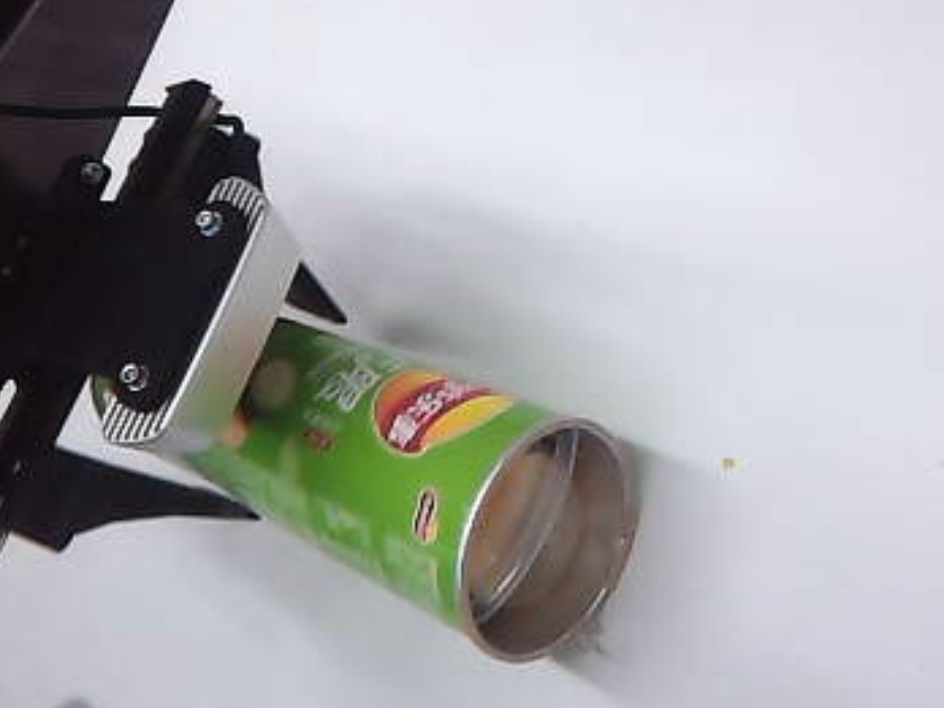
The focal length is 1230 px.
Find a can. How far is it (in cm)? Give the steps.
Pixel: (486, 505)
Endpoints: (366, 574), (482, 387)
Size in pixels = √((482 − 366)² + (574 − 387)²) = 220 px
Physical size ≈ 5.8 cm
Depth = focal length × physical size ÷ size in pixels = 1230 × 5.8 ÷ 220 = 32.4 cm
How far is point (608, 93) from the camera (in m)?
0.441
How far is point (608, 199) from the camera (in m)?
0.424
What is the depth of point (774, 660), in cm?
32.8
